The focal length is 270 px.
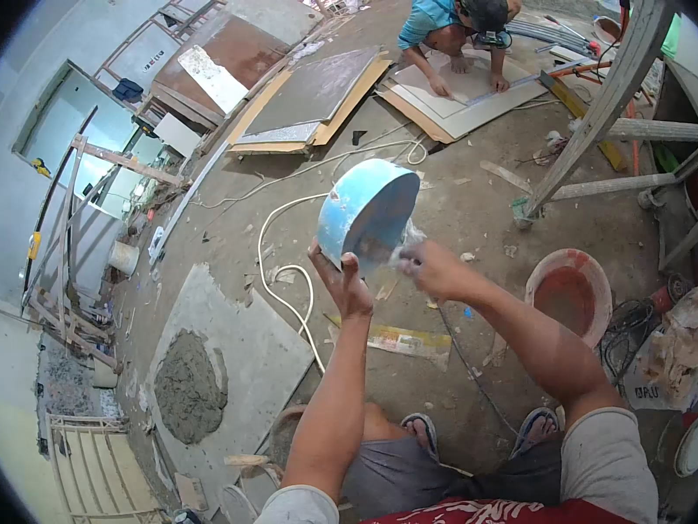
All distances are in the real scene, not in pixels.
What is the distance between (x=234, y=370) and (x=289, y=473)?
33.32 inches

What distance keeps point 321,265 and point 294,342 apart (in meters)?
0.62

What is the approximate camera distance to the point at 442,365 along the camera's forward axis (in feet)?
2.23

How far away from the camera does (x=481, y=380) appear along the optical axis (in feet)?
2.00

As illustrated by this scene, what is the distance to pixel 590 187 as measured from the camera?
1.393 ft

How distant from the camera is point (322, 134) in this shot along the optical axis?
1183 mm

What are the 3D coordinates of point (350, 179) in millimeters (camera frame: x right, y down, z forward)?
(2, -96, 304)

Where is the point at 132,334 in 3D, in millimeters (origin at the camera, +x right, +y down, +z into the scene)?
(-1984, 650, 1791)

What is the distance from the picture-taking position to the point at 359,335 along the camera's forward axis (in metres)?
0.36

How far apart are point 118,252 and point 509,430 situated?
344.4 cm

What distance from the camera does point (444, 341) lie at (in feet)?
2.31

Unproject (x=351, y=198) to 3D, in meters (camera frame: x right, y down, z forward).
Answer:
(0.002, -0.070, 0.292)

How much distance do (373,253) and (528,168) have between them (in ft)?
2.47

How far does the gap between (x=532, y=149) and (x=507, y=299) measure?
2.763ft

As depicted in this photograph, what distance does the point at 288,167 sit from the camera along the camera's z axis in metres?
1.35

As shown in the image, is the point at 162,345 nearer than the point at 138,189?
Yes

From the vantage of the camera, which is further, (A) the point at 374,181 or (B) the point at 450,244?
(B) the point at 450,244

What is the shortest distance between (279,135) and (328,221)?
127.8 centimetres

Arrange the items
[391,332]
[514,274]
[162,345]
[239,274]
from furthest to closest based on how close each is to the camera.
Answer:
[162,345] → [239,274] → [391,332] → [514,274]

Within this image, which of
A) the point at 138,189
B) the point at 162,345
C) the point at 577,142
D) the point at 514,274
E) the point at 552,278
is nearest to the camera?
the point at 577,142

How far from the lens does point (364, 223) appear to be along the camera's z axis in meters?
0.41

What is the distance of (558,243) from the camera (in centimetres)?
65.0

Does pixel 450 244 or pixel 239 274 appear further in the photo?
pixel 239 274
